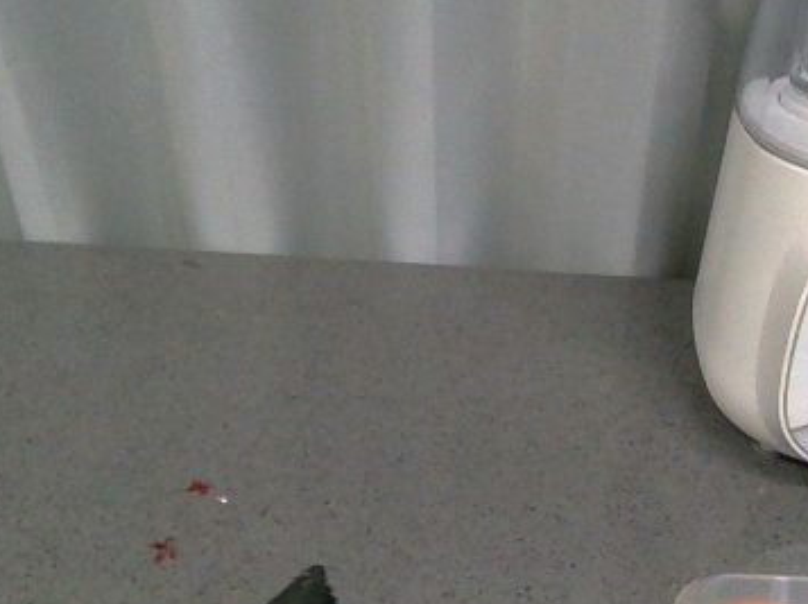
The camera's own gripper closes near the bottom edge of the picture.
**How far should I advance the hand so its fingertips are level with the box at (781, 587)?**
6.6 in

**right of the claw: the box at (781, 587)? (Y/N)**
Y

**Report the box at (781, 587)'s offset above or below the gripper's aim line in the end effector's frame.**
down: 5.7 in

